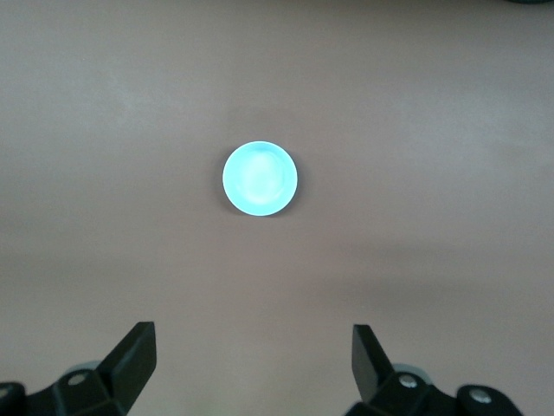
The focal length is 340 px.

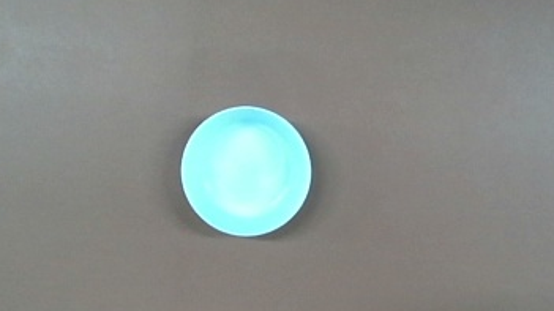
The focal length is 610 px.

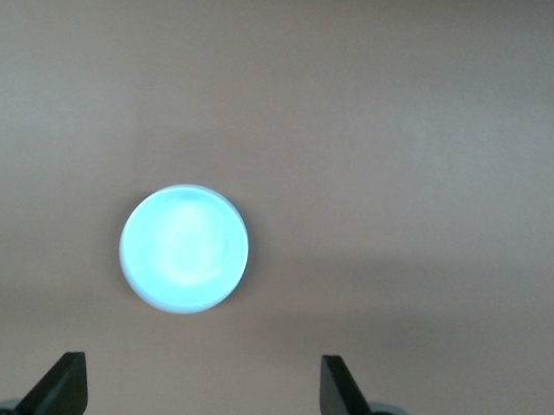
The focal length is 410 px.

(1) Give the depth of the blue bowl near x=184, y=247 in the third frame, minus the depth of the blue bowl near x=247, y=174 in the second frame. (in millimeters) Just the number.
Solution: -179
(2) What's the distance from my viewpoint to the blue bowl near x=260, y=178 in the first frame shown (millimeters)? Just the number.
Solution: 568
